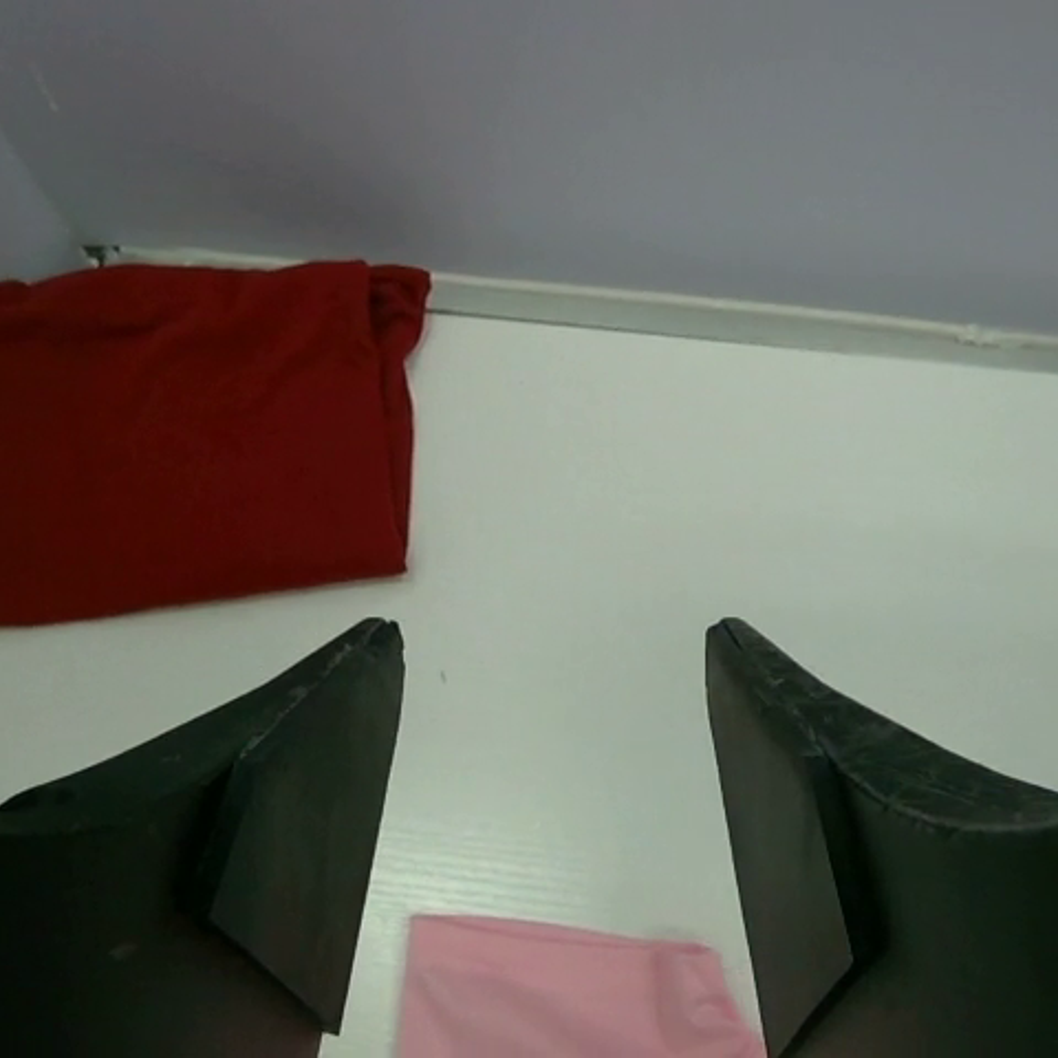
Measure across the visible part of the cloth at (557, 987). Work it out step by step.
Actual size: about 14.4 cm
Edge pixels: (404, 987), (726, 987)
Size in pixels = 726 - 404 = 322 px
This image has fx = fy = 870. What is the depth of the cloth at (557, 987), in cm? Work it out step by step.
Depth = focal length * actual size / size in pixels = 870 * 14.4 / 322 = 38.9 cm
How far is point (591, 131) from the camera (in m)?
0.48
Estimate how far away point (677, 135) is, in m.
0.48
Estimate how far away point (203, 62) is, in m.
0.47
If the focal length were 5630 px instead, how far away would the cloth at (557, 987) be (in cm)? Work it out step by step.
Depth = focal length * actual size / size in pixels = 5630 * 14.4 / 322 = 251.8 cm
